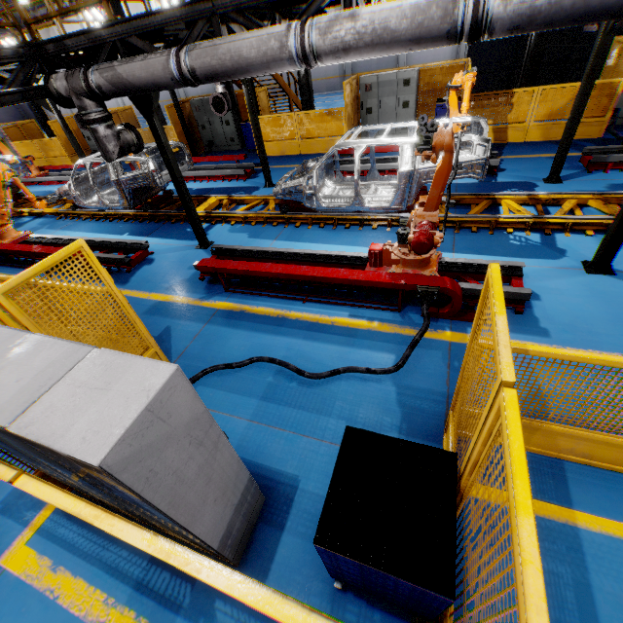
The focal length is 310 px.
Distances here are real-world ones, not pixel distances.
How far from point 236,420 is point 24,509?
2485mm

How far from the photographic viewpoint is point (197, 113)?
1469 centimetres

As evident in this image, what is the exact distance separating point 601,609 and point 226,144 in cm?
1774

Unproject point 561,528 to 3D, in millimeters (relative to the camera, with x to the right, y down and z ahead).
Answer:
(2203, 1911, 2748)

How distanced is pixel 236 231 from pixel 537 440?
24.7ft

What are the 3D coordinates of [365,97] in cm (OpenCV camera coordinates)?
(209, -827, 1206)

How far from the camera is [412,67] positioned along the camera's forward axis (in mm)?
11555

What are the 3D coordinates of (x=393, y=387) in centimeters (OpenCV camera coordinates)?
(107, 99, 404)

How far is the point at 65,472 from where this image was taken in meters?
2.22

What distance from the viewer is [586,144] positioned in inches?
368

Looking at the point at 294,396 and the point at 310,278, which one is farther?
the point at 310,278

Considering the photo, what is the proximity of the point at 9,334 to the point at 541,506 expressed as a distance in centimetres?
472

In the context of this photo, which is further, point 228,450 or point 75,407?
point 228,450

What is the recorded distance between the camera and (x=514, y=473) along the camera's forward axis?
113 cm

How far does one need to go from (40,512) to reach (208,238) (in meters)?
6.26

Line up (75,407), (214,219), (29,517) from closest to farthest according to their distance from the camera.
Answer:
(75,407), (29,517), (214,219)

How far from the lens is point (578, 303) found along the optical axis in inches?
184

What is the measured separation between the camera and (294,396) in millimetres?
4156

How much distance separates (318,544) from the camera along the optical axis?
189 cm

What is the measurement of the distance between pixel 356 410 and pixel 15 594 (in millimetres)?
3788

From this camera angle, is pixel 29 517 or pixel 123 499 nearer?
pixel 123 499

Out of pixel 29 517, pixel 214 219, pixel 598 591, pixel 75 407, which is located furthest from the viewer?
pixel 214 219

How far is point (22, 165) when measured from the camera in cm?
1234
